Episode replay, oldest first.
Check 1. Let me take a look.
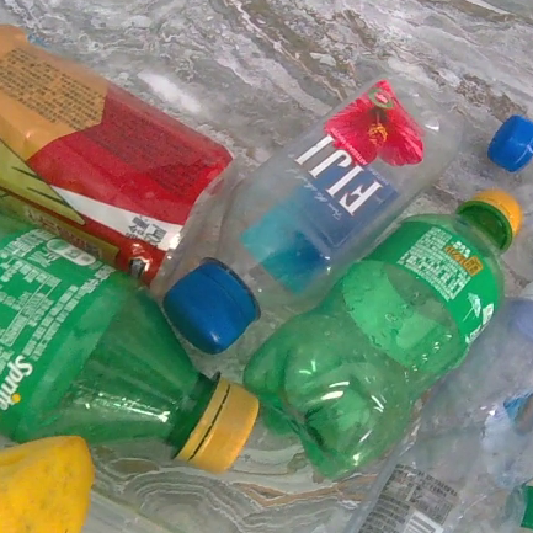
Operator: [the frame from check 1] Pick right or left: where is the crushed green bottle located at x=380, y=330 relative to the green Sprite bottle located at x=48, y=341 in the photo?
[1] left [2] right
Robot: [2] right
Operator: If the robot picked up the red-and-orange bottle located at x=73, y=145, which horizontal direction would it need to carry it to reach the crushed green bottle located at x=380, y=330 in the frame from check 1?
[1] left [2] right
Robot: [2] right
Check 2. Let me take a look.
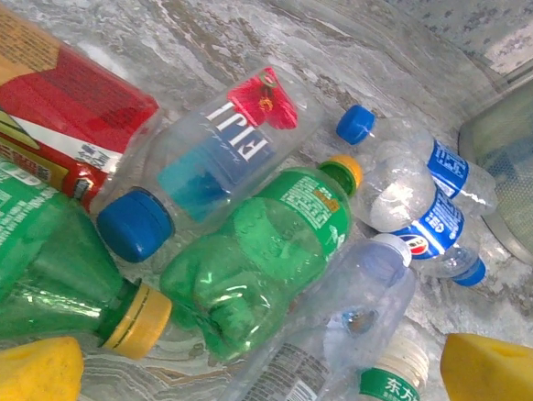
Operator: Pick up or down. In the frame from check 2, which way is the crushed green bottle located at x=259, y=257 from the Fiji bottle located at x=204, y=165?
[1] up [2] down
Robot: [2] down
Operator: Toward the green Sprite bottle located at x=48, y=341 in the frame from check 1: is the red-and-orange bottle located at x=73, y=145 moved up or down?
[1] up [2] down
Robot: [2] down
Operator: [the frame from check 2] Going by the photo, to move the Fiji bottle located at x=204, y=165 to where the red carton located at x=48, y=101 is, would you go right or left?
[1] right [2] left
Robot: [2] left
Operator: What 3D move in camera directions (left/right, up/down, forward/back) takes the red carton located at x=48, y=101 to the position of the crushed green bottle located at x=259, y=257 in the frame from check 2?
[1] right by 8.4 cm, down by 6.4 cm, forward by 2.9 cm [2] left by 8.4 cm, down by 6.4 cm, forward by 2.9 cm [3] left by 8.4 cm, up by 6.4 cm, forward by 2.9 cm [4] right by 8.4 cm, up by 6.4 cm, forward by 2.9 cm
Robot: [1] right by 8.4 cm, down by 6.4 cm, forward by 2.9 cm
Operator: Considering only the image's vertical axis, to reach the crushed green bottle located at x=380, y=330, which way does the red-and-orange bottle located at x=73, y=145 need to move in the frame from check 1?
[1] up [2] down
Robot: [2] down
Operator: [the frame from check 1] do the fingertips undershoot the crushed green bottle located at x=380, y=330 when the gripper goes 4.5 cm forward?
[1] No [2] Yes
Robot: [2] Yes
